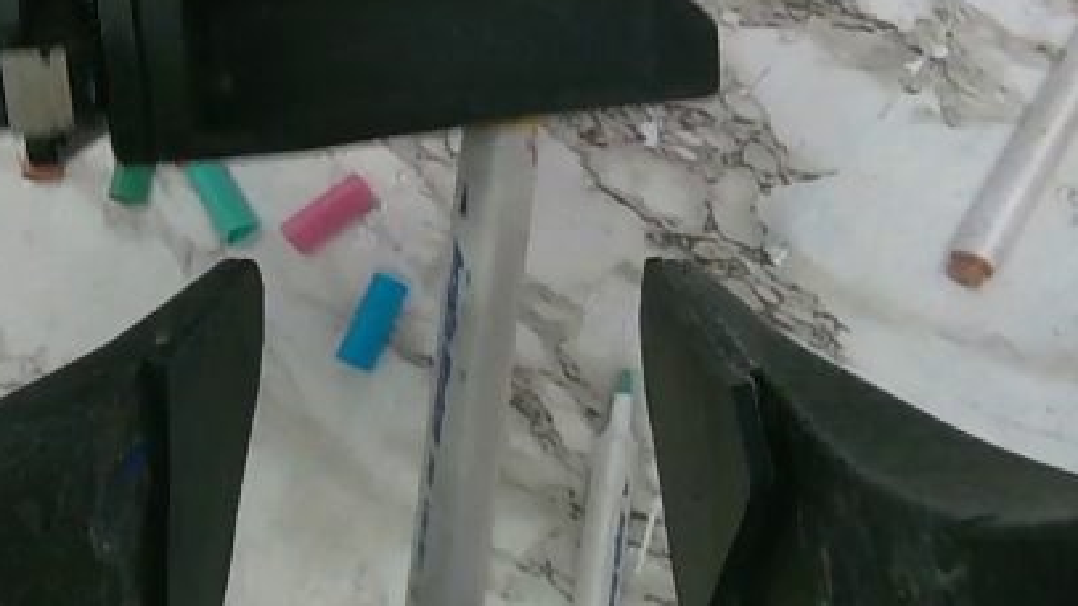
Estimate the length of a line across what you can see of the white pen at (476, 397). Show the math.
Actual size ≈ 1.1 cm
Endpoints: (435, 392), (506, 401)
Size in pixels = √((506 - 435)² + (401 - 392)²) = 72 px
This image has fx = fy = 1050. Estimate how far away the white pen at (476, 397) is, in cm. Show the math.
Distance from the camera = focal length × actual size / size in pixels = 1050 × 1.1 / 72 = 16.0 cm
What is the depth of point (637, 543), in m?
0.308
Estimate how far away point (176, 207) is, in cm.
35.8
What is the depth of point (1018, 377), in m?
0.303
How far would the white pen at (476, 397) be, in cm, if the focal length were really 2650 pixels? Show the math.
Distance from the camera = focal length × actual size / size in pixels = 2650 × 1.1 / 72 = 40.5 cm
